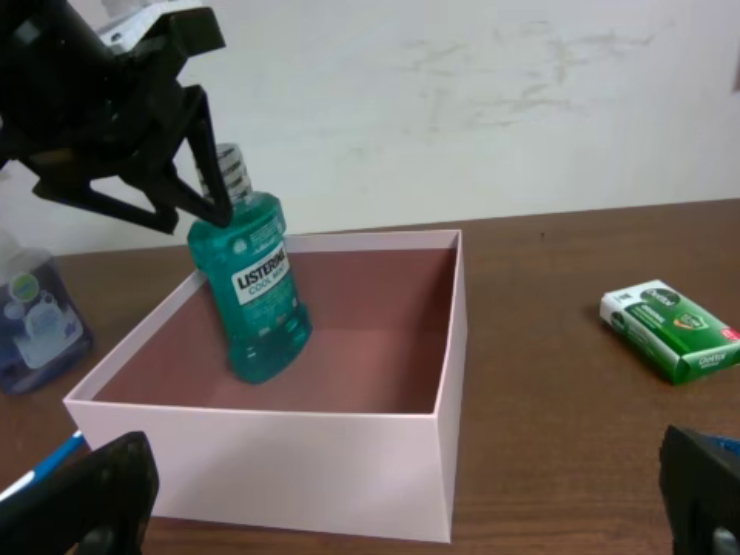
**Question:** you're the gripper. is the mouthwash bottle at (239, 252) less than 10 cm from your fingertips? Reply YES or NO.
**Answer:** NO

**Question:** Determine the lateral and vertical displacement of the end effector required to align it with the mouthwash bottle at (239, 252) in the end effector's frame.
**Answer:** 10.7 cm to the left / 5.5 cm down

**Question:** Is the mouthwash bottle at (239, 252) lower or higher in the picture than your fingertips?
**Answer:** higher

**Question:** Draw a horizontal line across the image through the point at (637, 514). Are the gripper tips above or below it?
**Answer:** above

